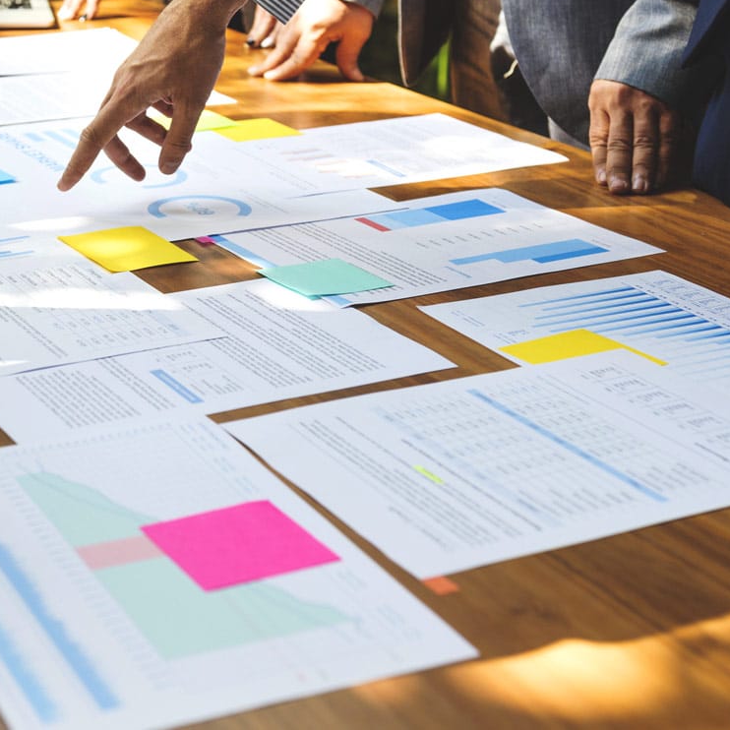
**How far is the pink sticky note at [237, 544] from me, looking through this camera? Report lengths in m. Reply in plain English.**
The camera is 1.124 meters from the pink sticky note at [237, 544].

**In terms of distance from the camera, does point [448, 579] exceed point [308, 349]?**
nope

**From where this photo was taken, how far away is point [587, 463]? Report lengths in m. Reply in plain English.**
Its depth is about 1.190 meters.

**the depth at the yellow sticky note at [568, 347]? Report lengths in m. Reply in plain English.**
1.317 meters from the camera.

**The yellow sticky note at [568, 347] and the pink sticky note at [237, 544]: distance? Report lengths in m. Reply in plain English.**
0.308 meters

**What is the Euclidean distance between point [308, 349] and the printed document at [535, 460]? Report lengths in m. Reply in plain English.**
Just about 0.187 meters.

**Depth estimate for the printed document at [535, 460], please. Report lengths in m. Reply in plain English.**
It's about 1.192 meters away.

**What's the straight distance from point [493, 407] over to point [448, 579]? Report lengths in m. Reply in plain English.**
Looks like 0.169 meters.

